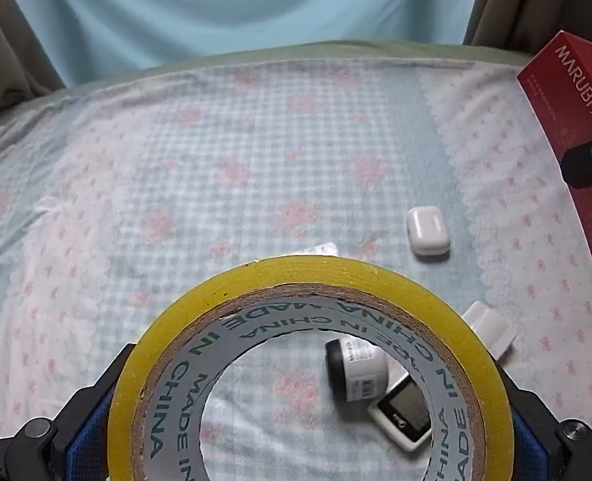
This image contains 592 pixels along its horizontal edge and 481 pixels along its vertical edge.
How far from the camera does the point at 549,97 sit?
0.472ft

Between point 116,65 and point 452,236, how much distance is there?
96.6 cm

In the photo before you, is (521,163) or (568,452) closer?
(568,452)

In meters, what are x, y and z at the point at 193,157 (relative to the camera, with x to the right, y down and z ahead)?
(-0.142, -0.114, 0.504)

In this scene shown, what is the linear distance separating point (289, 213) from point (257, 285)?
1.149ft

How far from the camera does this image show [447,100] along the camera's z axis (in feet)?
1.74

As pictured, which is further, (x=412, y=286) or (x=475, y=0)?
(x=475, y=0)

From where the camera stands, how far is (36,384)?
333 mm

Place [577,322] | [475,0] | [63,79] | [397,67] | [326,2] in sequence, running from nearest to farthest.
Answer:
[577,322]
[397,67]
[475,0]
[326,2]
[63,79]

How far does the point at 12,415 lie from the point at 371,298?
0.45 metres

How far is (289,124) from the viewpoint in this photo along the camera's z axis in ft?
1.72

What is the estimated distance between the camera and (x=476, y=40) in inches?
26.85

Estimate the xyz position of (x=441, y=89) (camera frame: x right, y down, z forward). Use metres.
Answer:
(0.232, -0.242, 0.544)

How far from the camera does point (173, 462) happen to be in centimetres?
8.9

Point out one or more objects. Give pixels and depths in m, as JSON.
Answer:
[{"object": "yellow tape roll", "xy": [487, 397], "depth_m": 0.071}, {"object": "small black-capped bottle", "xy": [355, 377], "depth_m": 0.284}, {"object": "white earbud case", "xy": [427, 232], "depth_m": 0.388}]

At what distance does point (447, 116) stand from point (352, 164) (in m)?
0.18

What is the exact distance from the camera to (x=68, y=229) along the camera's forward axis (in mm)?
459

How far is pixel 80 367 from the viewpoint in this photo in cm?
34.5
